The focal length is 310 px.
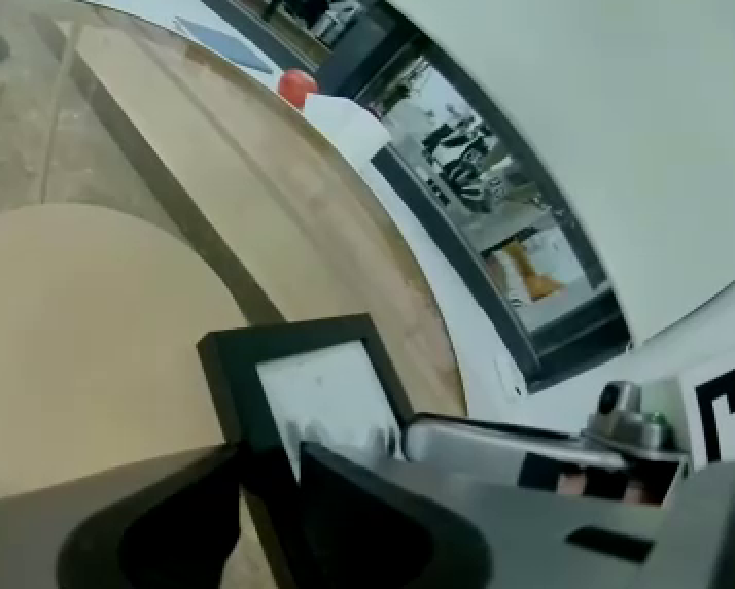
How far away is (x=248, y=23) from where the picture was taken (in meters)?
0.68

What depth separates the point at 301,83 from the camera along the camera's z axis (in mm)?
519

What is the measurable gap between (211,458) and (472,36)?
28.90 inches

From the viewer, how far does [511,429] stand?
0.454 feet

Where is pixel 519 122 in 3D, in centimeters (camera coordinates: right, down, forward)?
(30.2, -31.6, 55.4)

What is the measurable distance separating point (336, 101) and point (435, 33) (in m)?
0.26

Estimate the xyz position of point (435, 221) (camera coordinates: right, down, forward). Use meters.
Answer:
(0.171, -0.178, 0.782)

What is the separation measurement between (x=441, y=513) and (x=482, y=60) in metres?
0.70

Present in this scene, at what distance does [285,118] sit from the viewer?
0.36m

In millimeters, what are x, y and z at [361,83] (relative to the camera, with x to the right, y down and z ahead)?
(11, -529, 711)

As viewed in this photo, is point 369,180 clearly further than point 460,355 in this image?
Yes

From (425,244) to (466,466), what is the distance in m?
0.63

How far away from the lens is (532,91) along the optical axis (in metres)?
0.53

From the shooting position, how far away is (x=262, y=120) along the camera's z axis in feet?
1.15

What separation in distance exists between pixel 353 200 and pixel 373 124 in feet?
0.81

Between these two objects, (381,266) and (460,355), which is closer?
(381,266)

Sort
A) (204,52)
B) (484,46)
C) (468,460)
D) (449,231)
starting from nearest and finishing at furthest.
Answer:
(468,460)
(204,52)
(484,46)
(449,231)

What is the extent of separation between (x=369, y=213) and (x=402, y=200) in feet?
1.33

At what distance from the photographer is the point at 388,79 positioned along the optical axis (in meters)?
0.79

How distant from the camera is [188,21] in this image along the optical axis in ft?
1.51

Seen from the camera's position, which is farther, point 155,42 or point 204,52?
point 204,52

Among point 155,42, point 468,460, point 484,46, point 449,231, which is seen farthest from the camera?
point 449,231

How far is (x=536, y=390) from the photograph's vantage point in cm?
80.0
